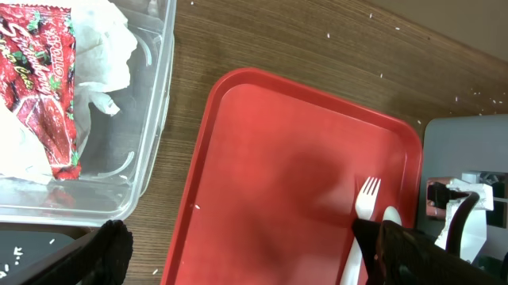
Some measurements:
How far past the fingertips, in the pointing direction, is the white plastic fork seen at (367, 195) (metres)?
Something like 0.197 m.

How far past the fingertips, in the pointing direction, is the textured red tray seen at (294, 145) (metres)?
Something like 0.206 m.

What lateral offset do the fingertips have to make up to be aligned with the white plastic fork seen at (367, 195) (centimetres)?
Estimate: 14.6 cm to the right.

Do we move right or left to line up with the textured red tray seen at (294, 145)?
Right, that's it.

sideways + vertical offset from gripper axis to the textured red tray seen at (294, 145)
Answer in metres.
You'd move 0.048 m to the right and 0.066 m down.

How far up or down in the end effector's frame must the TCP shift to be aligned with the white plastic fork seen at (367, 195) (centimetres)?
Move 13.3 cm down.

